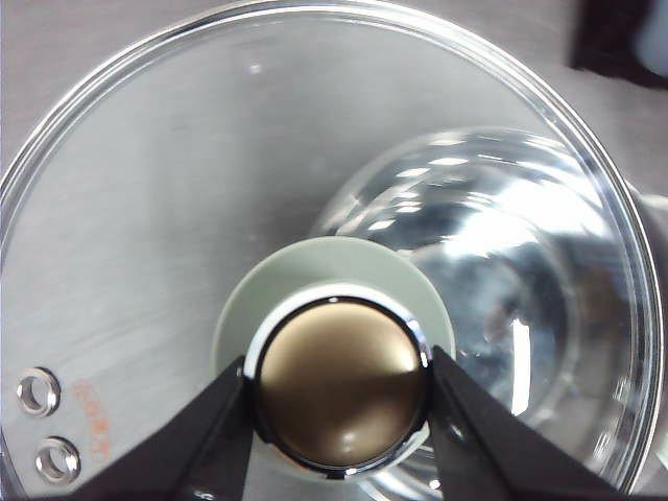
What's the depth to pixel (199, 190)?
42.3 cm.
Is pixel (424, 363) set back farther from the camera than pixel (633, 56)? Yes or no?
No.
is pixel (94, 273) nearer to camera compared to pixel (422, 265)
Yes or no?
No.
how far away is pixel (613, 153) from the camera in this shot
45.8 cm.
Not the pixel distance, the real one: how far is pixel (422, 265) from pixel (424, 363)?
20.8 cm.
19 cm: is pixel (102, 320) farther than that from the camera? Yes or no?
Yes.
